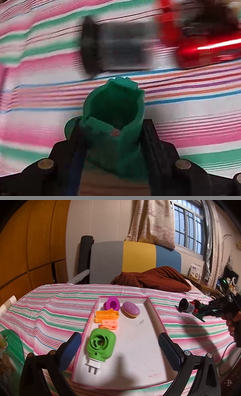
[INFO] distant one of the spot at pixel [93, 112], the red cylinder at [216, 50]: The red cylinder at [216, 50]
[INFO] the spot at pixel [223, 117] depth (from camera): 153 millimetres
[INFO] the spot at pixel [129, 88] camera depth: 115 millimetres
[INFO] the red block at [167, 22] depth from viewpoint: 165 millimetres
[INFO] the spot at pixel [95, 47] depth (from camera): 168 millimetres
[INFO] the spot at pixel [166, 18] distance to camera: 164 millimetres
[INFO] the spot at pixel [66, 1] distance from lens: 276 millimetres
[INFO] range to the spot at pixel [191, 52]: 161 millimetres
